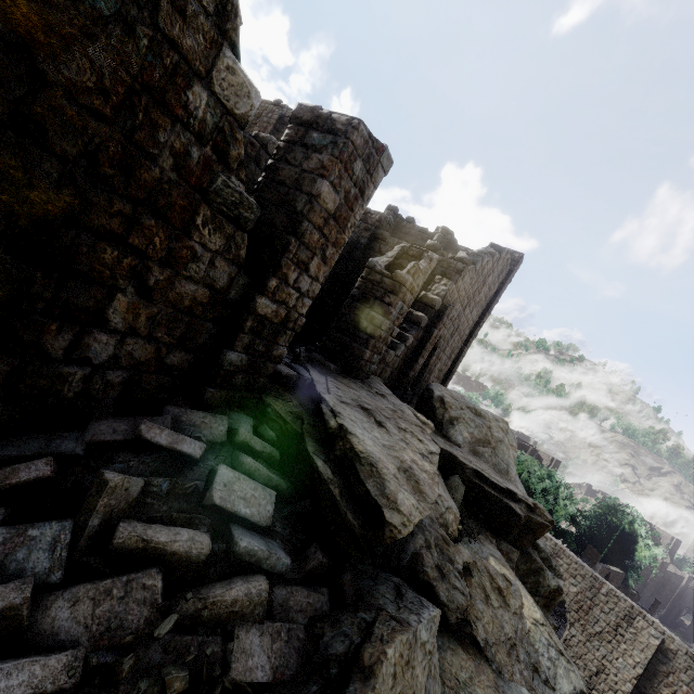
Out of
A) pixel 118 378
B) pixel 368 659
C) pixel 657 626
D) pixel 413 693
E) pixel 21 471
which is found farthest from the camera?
pixel 657 626

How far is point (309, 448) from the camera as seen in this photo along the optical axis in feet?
18.0

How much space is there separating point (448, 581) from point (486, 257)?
45.8 feet

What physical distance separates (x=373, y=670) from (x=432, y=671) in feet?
4.96

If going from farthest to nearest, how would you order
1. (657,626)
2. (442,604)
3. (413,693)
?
1. (657,626)
2. (442,604)
3. (413,693)

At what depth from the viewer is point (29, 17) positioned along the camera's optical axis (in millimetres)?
2469

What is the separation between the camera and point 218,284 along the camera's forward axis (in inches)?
195

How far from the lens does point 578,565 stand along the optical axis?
23922 mm

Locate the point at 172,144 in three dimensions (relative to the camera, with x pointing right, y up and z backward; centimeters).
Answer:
(-182, 211, -363)

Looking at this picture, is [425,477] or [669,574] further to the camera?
[669,574]

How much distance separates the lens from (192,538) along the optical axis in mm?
3469

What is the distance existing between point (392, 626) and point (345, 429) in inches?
101

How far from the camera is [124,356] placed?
4336mm

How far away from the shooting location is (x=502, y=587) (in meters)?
6.72

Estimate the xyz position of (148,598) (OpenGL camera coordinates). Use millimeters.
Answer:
(-1714, -2162, -2988)

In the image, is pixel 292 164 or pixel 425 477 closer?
pixel 292 164

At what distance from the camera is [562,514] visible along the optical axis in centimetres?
3622

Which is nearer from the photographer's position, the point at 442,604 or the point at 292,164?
the point at 292,164

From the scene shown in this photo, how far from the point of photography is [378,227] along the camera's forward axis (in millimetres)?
16578

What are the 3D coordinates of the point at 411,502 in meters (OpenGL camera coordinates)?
(0.88, -2.13, -4.75)

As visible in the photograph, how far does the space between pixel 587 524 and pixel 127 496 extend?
54.5 m

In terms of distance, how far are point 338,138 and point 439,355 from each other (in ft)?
49.7

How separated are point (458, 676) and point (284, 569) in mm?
3379
